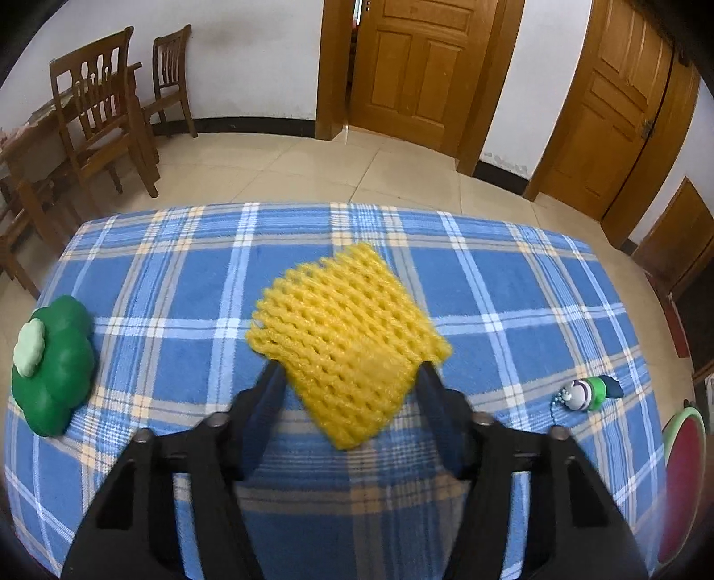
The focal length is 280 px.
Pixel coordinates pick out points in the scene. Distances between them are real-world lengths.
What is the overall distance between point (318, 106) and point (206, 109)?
854mm

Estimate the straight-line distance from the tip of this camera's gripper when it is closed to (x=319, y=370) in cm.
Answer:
2.0

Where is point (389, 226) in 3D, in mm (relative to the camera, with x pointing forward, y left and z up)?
(189, -26, 49)

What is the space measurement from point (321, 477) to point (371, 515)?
1.10 inches

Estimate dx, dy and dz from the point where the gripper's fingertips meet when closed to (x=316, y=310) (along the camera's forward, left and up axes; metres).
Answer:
(0.003, 0.018, 0.027)

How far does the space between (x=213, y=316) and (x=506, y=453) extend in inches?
5.71

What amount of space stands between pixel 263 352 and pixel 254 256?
0.216ft

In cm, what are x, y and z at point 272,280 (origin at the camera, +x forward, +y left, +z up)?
(15.3, 4.7, 0.9)

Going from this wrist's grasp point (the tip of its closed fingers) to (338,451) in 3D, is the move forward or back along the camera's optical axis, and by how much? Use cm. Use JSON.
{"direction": "back", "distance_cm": 2.7}

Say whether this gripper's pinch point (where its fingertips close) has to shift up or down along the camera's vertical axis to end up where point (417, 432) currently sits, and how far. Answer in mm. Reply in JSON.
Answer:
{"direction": "down", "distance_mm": 27}

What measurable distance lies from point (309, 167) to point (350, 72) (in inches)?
32.47

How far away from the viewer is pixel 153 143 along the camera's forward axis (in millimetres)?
1137

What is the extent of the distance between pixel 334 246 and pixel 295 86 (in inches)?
63.44

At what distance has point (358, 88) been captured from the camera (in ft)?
4.629

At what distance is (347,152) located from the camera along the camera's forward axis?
1395 mm

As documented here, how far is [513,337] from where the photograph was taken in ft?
0.474

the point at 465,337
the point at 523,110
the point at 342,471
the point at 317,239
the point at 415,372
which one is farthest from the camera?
the point at 523,110

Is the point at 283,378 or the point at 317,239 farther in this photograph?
the point at 317,239

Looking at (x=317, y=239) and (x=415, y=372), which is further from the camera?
(x=317, y=239)

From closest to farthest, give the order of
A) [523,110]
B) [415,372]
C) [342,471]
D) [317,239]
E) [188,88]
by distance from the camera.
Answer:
[342,471] < [415,372] < [317,239] < [523,110] < [188,88]

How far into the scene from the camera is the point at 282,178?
119.3cm

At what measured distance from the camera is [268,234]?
174 mm

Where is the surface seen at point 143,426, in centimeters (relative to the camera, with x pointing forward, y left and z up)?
(9.4, 10.4, -6.5)

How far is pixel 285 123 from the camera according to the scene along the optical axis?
1.432 meters

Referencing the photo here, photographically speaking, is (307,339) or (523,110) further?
(523,110)

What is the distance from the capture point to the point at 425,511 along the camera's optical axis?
89mm

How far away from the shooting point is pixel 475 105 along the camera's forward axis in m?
1.133
